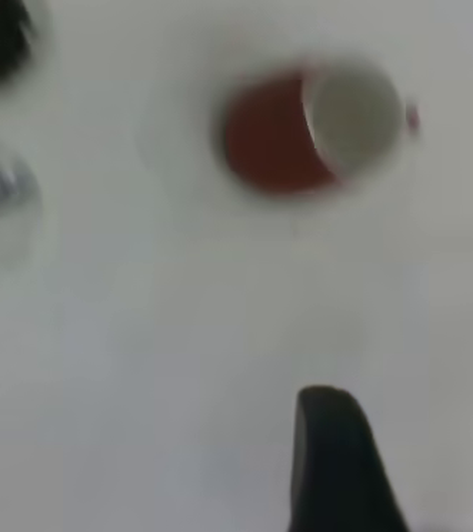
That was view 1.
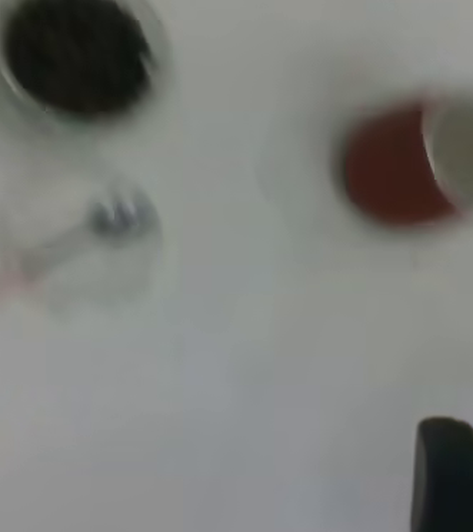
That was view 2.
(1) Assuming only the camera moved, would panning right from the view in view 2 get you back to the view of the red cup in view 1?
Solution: Yes
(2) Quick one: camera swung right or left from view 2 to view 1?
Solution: Right
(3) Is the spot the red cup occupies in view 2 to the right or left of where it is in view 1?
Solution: Right
